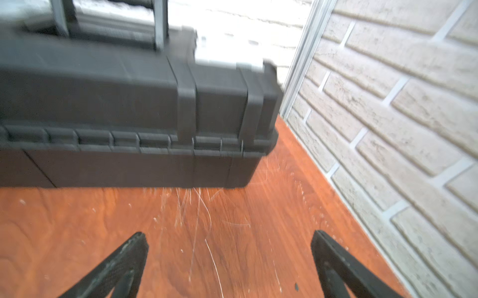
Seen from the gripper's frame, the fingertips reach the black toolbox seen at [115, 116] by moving 113 millimeters to the left, 40 millimeters up and 94 millimeters forward.
